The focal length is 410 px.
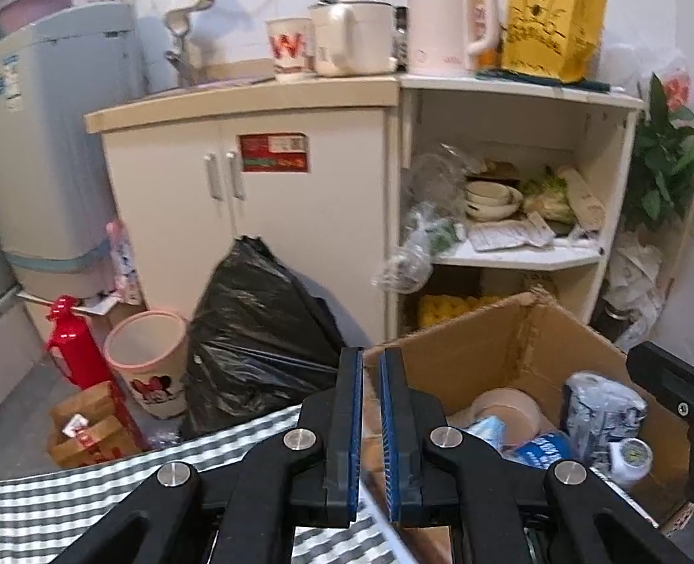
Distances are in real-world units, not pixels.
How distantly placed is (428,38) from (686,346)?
101.0cm

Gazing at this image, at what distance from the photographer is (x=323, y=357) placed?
0.817m

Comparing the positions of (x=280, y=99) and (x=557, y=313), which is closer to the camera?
(x=557, y=313)

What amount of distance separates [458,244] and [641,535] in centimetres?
83.2

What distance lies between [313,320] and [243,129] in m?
0.400

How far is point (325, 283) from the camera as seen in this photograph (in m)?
0.886

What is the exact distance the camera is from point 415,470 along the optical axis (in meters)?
0.073

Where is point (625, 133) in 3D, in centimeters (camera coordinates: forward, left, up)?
(63.1, -55.7, 29.1)

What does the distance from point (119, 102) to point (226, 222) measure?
1.777 feet

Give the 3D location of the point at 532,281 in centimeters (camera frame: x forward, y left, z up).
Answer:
(116.0, -56.9, -0.3)

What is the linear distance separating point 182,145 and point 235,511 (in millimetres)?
859

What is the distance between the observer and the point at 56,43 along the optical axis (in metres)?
0.666

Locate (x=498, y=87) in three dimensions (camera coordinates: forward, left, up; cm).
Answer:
(60.8, -26.0, 33.3)

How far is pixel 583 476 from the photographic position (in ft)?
0.199

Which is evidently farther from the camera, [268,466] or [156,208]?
[156,208]

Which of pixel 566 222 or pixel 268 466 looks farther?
pixel 566 222

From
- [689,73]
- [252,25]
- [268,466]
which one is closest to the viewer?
[268,466]

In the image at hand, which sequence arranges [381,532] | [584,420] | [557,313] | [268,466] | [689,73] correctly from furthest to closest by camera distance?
[689,73] → [557,313] → [584,420] → [381,532] → [268,466]

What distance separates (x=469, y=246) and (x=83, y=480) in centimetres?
80.0

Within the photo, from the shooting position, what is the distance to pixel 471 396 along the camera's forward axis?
440 mm

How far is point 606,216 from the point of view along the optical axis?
752mm

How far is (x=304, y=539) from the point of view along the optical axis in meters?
0.290

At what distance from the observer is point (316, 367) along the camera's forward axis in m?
0.818
